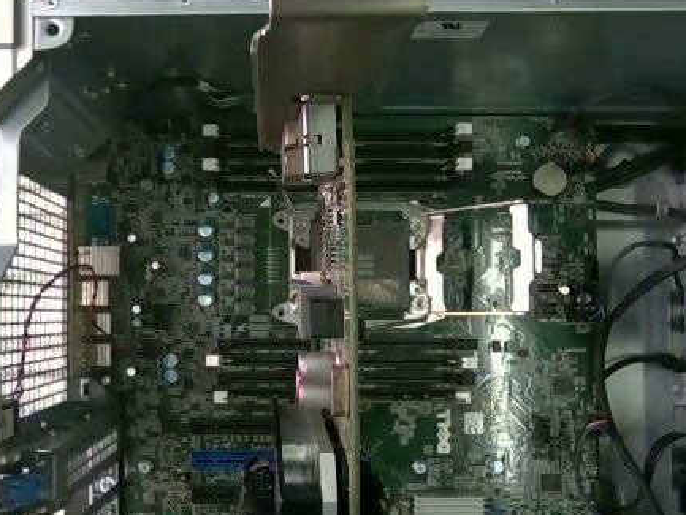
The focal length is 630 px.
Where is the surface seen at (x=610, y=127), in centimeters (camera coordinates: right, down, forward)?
(16.2, -7.9, 40.4)

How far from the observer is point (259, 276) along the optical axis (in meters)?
0.372

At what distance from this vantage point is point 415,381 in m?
0.371

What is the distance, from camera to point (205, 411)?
0.363 m

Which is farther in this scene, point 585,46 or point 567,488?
point 567,488

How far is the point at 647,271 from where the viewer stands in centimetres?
39.7

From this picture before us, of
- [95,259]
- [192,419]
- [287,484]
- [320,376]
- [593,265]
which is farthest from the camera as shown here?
[593,265]

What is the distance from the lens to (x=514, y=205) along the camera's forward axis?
341 millimetres

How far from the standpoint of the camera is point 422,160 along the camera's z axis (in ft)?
1.257

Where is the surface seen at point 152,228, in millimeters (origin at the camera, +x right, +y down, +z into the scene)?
(-115, -17, 371)

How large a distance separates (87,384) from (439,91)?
255 millimetres

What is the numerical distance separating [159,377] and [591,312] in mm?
258

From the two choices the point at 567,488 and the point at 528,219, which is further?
the point at 567,488

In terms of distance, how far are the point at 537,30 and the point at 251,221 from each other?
182 mm

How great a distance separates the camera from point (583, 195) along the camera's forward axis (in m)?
0.393

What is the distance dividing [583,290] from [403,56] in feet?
0.599

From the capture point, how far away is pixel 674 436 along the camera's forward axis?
36.3 cm

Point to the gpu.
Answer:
(325, 233)
